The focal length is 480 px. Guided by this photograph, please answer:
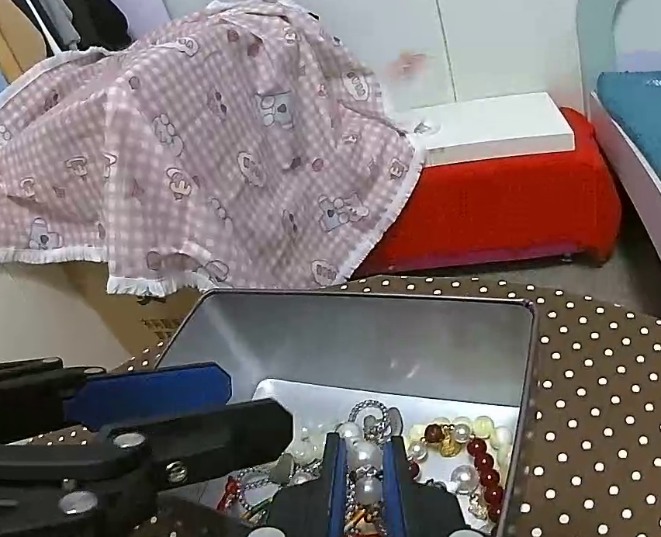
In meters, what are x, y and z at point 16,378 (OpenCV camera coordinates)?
(-0.103, 0.032, 0.129)

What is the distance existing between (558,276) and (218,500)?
1188 millimetres

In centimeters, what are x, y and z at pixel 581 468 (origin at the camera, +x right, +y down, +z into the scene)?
(10.0, 7.8, 16.0)

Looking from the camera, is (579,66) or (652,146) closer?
(652,146)

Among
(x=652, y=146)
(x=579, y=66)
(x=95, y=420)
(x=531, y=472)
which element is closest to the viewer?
(x=95, y=420)

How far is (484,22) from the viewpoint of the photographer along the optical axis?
1134 mm

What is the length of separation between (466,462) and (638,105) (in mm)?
1121

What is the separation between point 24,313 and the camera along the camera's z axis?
0.865m

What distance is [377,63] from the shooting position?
127.3 cm

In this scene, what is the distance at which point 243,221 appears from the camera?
0.864m

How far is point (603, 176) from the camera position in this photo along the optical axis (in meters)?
0.988

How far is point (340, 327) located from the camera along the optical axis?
0.637 feet

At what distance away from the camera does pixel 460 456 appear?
17.5cm

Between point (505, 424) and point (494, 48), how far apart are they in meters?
1.261

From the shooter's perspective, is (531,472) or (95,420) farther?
(531,472)

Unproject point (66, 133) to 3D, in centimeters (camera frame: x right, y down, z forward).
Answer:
(-44.5, -23.9, 70.4)

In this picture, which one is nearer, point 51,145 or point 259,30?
point 51,145

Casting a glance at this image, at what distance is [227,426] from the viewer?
0.381ft

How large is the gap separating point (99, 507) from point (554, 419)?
0.586ft

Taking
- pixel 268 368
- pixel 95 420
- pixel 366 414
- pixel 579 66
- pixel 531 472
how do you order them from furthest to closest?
1. pixel 579 66
2. pixel 268 368
3. pixel 366 414
4. pixel 531 472
5. pixel 95 420

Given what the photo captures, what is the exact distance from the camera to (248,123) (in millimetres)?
917

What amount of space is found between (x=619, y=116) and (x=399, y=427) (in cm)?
109.1

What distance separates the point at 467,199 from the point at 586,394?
3.177ft
